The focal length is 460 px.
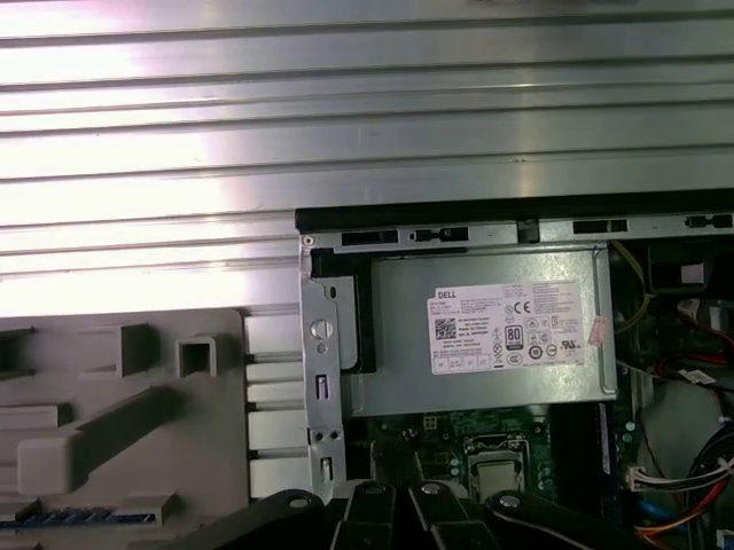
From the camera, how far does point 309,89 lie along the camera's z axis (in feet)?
1.263

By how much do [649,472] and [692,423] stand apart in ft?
0.192

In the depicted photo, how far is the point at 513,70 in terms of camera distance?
390 millimetres

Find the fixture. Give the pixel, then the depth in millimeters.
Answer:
(103,425), 273 millimeters

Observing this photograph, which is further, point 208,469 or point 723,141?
point 723,141

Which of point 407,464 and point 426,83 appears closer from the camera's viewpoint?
point 407,464

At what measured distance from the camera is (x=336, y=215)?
0.697 ft

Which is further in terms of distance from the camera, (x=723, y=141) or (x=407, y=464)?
(x=723, y=141)

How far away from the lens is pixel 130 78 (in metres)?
0.383

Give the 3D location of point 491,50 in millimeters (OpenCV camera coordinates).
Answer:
(109, -199, 389)

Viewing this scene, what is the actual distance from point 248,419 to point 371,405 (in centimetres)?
19.0

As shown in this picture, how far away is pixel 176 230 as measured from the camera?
379 millimetres

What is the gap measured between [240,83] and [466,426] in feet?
1.124

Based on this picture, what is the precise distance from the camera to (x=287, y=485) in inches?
14.75

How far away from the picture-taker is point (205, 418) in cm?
36.9

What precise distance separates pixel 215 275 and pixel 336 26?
0.236 metres

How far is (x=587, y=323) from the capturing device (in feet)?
0.743

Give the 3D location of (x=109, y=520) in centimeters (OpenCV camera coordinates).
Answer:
(-19.4, 18.2, 34.1)
